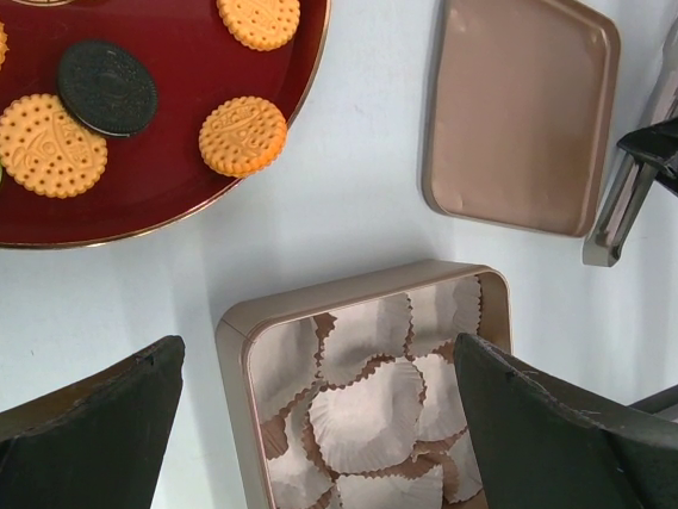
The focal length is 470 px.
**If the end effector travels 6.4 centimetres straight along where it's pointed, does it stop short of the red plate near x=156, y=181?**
yes

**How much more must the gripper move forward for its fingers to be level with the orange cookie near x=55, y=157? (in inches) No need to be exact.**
4 inches

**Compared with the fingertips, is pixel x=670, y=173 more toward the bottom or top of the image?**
top

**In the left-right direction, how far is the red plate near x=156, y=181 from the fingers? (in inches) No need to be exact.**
left by 4 inches

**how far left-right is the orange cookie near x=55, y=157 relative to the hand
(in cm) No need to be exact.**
left by 13 centimetres

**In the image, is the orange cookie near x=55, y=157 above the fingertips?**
yes

